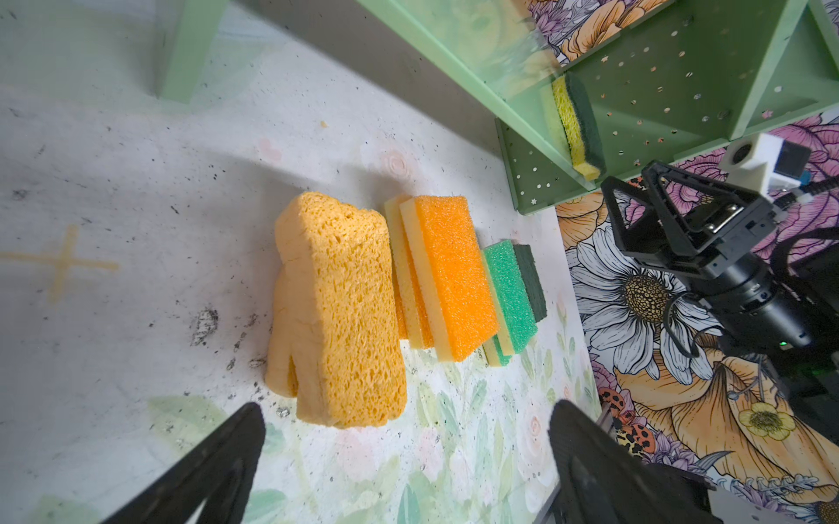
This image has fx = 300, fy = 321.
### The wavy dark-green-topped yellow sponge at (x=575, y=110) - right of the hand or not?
yes

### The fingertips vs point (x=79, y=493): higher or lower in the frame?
higher

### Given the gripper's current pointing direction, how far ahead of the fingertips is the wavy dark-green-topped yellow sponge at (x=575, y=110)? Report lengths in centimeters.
31.3 cm

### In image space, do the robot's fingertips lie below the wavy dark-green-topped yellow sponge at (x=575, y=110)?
yes

